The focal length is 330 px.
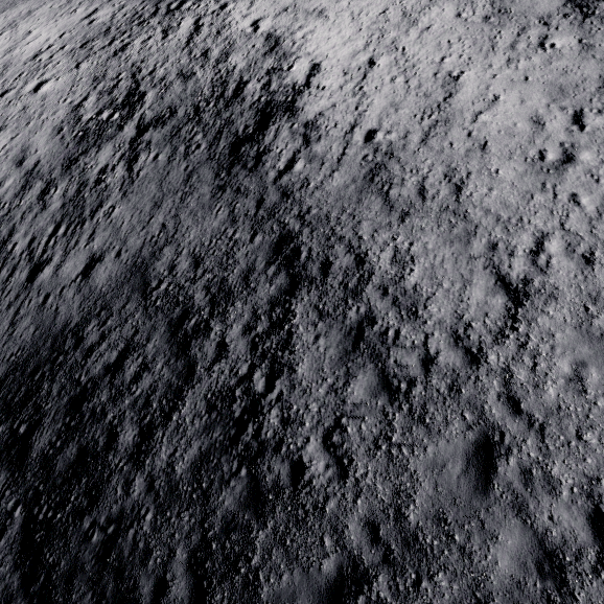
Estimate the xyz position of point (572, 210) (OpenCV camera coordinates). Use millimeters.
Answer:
(7757, -2635, 9748)

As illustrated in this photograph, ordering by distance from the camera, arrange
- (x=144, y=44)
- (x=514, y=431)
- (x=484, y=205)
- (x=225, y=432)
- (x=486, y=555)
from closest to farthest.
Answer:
(x=486, y=555), (x=514, y=431), (x=225, y=432), (x=484, y=205), (x=144, y=44)

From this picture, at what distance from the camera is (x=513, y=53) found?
14234 millimetres

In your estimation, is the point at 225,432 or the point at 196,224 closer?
the point at 225,432

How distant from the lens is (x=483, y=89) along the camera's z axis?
526 inches

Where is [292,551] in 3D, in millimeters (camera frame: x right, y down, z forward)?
(-225, 5432, 7344)

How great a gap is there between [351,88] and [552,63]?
25.9ft

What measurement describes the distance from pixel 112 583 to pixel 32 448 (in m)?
5.14

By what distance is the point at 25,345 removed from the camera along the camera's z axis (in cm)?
1261

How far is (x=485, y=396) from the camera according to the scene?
25.6 feet

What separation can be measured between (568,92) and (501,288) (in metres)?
9.24

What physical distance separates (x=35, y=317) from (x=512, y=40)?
23333mm

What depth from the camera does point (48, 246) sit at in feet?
48.3

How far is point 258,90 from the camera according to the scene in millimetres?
16513

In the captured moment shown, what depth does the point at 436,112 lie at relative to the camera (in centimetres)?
1314

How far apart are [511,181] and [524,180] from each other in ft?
1.16

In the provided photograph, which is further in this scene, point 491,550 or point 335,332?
point 335,332

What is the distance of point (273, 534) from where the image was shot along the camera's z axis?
7595mm

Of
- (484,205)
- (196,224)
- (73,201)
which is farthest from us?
(73,201)

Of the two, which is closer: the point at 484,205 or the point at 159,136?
the point at 484,205

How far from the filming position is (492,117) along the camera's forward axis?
12.4 metres

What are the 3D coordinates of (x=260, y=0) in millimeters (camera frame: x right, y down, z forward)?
(-2843, -20605, 22590)

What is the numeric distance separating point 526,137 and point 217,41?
18.8 meters
